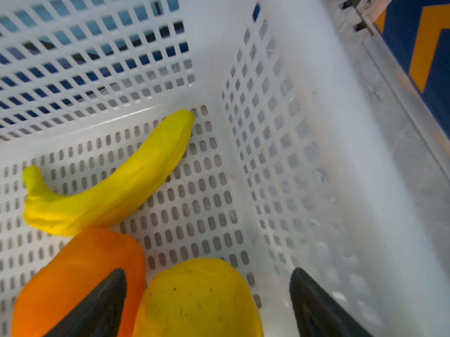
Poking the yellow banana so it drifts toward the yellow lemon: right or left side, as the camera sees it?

left

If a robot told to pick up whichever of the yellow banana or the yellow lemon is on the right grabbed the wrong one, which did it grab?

the yellow banana

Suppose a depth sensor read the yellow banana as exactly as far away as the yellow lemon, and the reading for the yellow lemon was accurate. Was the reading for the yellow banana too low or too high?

too low

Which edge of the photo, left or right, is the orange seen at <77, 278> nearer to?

left

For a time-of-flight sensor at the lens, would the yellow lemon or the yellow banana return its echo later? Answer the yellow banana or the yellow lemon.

the yellow banana

